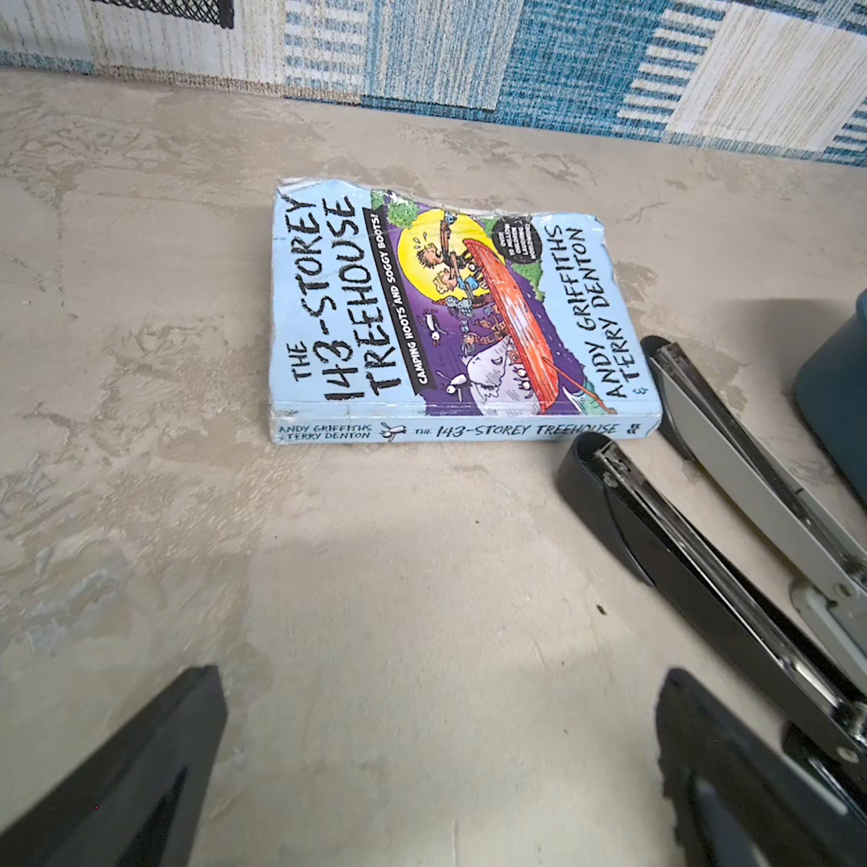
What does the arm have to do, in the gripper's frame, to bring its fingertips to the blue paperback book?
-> 13 millimetres to the right, 17 millimetres up, 181 millimetres forward
